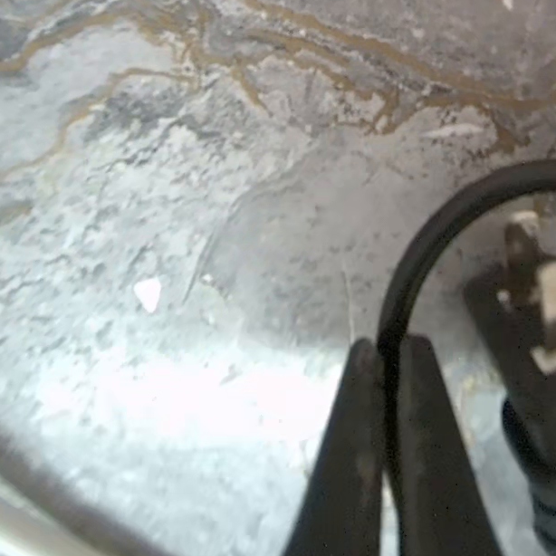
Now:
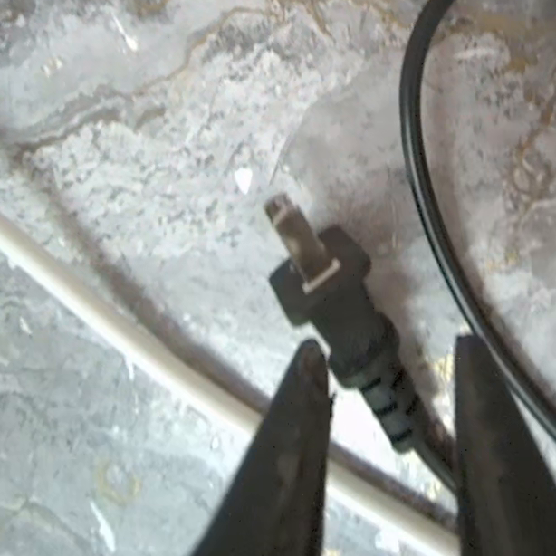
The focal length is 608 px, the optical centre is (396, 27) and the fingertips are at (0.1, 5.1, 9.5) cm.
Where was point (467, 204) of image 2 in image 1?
[442, 314]
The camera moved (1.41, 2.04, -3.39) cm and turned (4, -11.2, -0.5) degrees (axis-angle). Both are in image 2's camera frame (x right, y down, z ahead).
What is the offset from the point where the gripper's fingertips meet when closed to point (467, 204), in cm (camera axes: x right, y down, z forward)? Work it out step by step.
Match in image 1: (442, 314)
Lens distortion: small
Without the rotation = (442, 314) rotated by (-4, 11.2, 0.5) degrees = (566, 380)
Disparity in y = 380 − 204 = 176 px
Pixels from centre = 380 − 27 = 353 px
Depth = (focal length × move down − pixels from centre × move ahead) / disparity = (608 × 2.04 − 353 × (-3.39)) / 176 = (1240.32 − (-1196.67)) / 176 = 2436.99 / 176 = 13.8 cm
Right of the camera ≈ 1.6 cm
Down from the camera ≈ 3.8 cm
From the fingertips = (right, down, depth) − fingertips = (1.6, 3.8, 13.8) − (0.1, 5.1, 9.5) = (1.5, -1.3, 4.3) cm
Would the fingertips close on that exact spot? no
